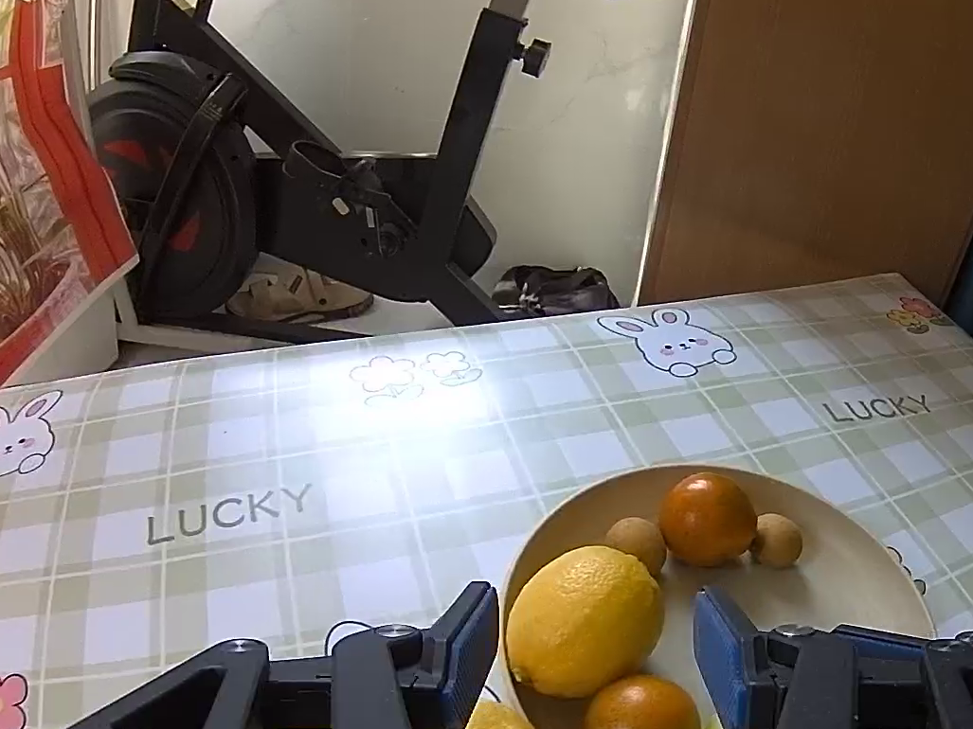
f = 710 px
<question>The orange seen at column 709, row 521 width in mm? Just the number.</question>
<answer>43</answer>
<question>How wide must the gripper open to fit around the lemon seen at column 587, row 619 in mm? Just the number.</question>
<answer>62</answer>
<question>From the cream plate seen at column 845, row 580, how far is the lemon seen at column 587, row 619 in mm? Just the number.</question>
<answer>150</answer>
